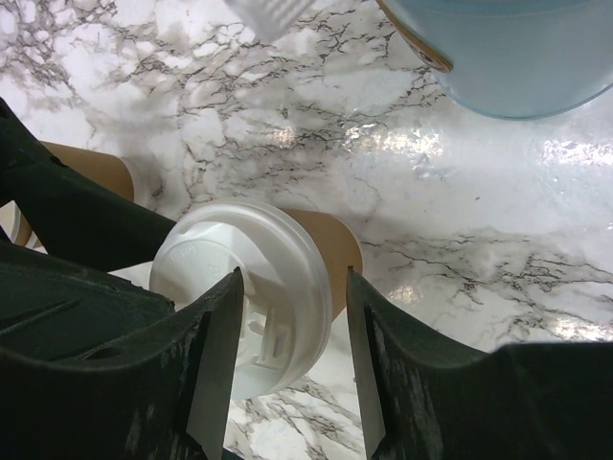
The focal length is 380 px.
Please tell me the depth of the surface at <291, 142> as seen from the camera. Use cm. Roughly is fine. approx. 25 centimeters
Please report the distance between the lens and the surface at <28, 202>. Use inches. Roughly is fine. approx. 7 inches
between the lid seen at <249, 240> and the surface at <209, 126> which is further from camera the surface at <209, 126>
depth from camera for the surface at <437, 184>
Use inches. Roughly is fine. approx. 8 inches
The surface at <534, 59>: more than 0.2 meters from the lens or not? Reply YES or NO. NO
